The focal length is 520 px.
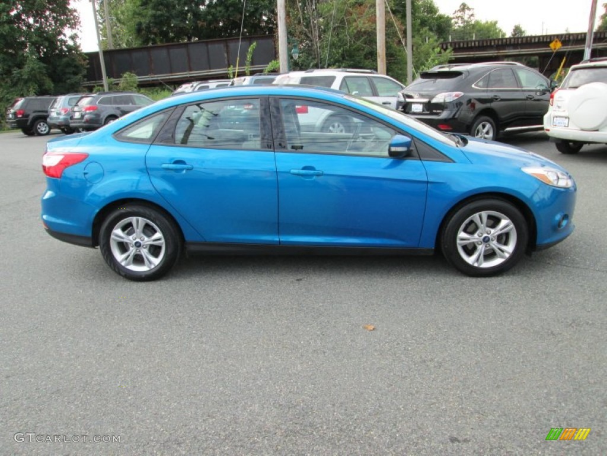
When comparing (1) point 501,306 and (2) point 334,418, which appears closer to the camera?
(2) point 334,418

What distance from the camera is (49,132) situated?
24.7 m

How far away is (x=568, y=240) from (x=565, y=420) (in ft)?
10.3

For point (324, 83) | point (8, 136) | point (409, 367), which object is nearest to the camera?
point (409, 367)

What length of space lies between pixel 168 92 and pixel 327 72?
78.2 ft

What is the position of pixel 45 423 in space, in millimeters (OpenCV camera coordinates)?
(-1348, 1019, 2740)

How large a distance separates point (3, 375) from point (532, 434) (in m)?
3.02

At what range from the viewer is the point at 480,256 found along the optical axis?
4.40 meters

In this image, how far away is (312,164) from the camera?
4.31 metres

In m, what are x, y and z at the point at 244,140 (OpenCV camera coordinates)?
(-0.50, -0.75, 4.47)

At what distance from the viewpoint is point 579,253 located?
16.1 feet

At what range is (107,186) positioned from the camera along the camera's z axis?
4453 mm

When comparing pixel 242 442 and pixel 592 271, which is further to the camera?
pixel 592 271

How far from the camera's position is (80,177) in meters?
4.50

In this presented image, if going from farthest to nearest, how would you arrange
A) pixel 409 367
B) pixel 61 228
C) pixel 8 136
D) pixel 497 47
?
1. pixel 497 47
2. pixel 8 136
3. pixel 61 228
4. pixel 409 367

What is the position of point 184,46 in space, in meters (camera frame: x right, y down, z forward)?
(-7.85, -11.90, 34.41)

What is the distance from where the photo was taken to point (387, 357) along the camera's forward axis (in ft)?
10.7

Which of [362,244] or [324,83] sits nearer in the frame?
[362,244]

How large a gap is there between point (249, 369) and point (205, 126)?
2255mm

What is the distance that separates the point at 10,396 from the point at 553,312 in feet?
11.7

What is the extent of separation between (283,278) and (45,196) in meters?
2.26

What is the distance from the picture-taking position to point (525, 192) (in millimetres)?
4301

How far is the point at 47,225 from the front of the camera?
4715 millimetres
